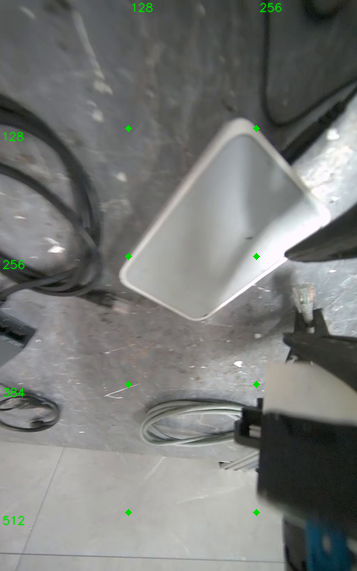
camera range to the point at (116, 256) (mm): 146
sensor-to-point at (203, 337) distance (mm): 203
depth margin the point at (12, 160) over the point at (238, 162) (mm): 21
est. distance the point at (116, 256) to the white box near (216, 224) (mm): 74
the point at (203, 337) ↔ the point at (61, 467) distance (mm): 628
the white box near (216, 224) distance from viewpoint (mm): 107
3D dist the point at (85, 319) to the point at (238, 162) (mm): 170
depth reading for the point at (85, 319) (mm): 191
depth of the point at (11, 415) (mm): 368
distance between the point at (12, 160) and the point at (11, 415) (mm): 441
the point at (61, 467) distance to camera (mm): 540
